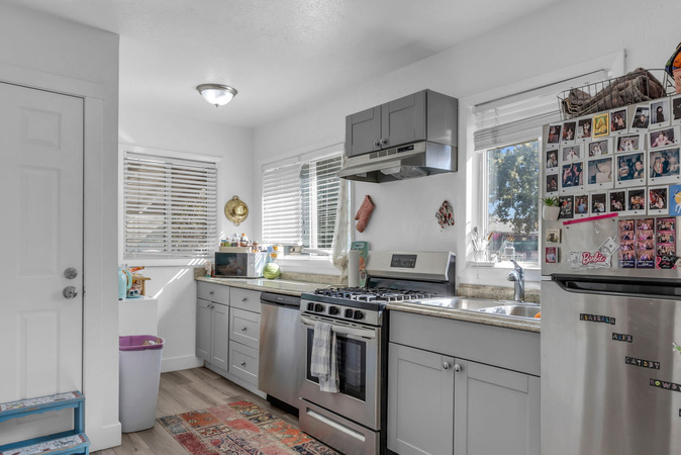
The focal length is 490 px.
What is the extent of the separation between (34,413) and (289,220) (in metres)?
2.82

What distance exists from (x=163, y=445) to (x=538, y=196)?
2.76 m

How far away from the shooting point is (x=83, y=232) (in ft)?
9.89

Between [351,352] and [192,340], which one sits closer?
[351,352]

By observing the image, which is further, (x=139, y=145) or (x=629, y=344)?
(x=139, y=145)

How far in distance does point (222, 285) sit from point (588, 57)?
11.2 feet

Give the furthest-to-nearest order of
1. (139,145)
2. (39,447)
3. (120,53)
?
(139,145) → (120,53) → (39,447)

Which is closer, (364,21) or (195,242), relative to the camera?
(364,21)

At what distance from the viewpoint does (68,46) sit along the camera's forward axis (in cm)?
305

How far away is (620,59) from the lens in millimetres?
2407

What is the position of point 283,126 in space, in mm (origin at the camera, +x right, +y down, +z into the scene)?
(-581, -1021, 5085)

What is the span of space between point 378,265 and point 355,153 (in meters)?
0.85

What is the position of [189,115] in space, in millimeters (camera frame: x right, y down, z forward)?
(-1531, -1124, 5077)

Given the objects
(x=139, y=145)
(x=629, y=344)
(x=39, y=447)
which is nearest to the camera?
(x=629, y=344)

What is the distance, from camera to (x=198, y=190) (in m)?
5.20

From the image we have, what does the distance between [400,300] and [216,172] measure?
3.13 m

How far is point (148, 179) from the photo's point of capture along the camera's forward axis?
489 centimetres

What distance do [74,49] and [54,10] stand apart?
218 millimetres

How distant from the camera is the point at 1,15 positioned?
112 inches

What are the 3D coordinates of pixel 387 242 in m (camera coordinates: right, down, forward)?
(0.37, 0.12, 3.77)

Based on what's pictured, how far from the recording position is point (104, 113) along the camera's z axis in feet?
10.3

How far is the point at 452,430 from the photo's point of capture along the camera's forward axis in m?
2.33

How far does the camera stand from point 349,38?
3238mm
